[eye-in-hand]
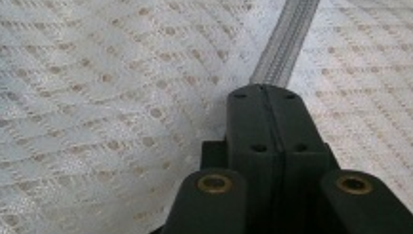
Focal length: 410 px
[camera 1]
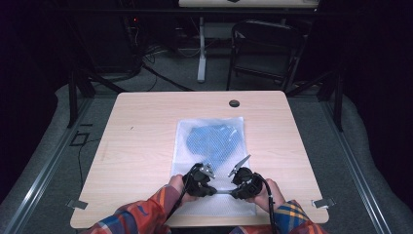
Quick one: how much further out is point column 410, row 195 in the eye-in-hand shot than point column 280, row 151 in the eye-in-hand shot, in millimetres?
About 38 mm
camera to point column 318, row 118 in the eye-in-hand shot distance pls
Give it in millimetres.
About 110 mm
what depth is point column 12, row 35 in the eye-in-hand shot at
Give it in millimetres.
About 117 mm
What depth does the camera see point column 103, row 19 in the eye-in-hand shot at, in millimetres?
About 119 mm
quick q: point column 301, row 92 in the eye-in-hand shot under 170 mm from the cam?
Yes
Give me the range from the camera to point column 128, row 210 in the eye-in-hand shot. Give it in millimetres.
About 105 mm
